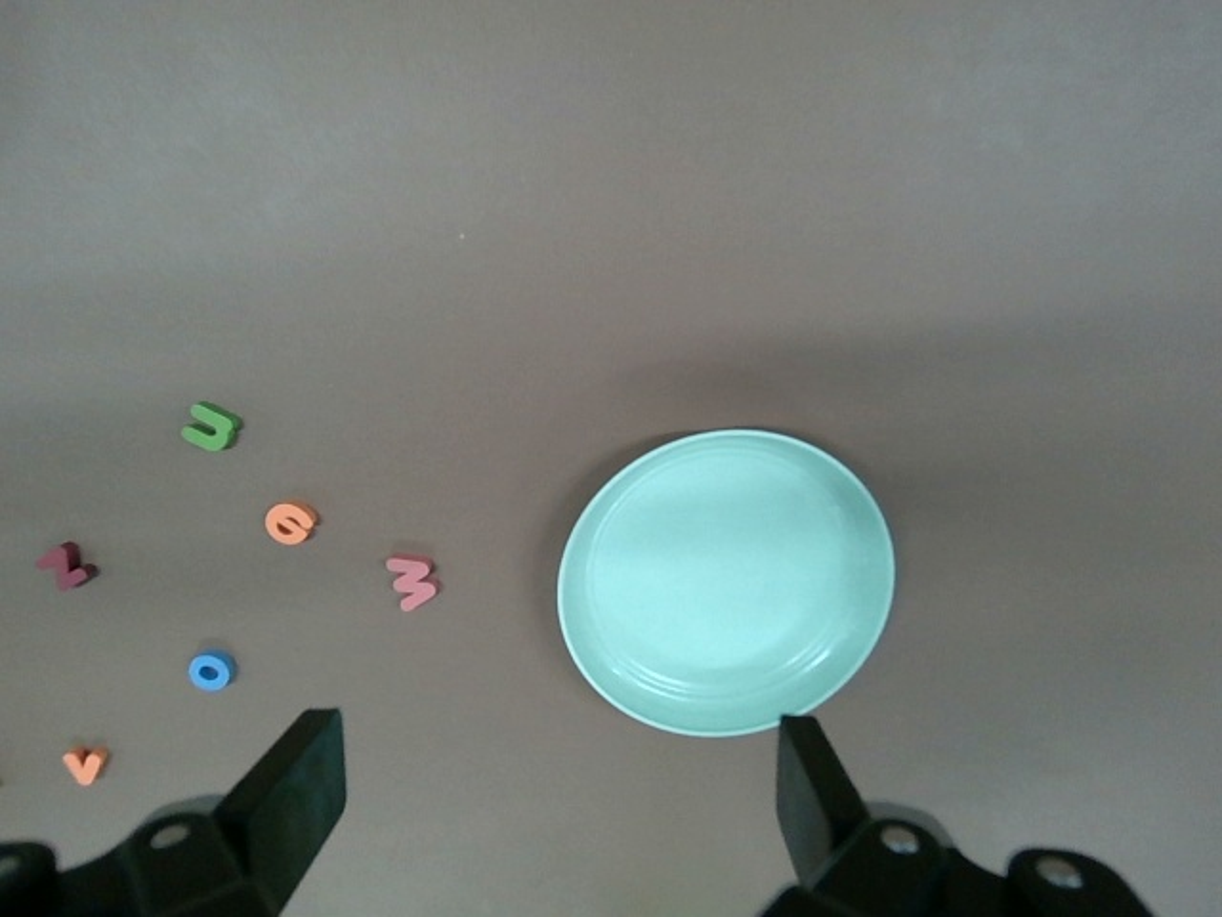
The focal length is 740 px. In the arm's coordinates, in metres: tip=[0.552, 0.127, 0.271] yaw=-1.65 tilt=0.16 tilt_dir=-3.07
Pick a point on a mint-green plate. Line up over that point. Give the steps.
Mint-green plate: pixel (728, 568)
Spot straight below the gripper: (579, 435)
Error right in the image ≈ 0.088 m
Error up in the image ≈ -0.084 m
Image right, in the arm's axes = (cos(yaw), sin(yaw)) = (cos(-1.65), sin(-1.65)) = (-0.079, -0.997)
Image up, in the arm's axes = (-sin(yaw), cos(yaw)) = (0.997, -0.079)
Move = error right × image right + error up × image up = 0.088 × (-0.079, -0.997) + (-0.084) × (0.997, -0.079) = (-0.091, -0.081) m
Target = tip + move = (0.552, 0.127) + (-0.091, -0.081) = (0.461, 0.046) m
Length of the move = √((-0.091)² + (-0.081)²) = 0.122 m
Already lined up (within 0.02 m)? 0.122 ≥ 0.02, so no
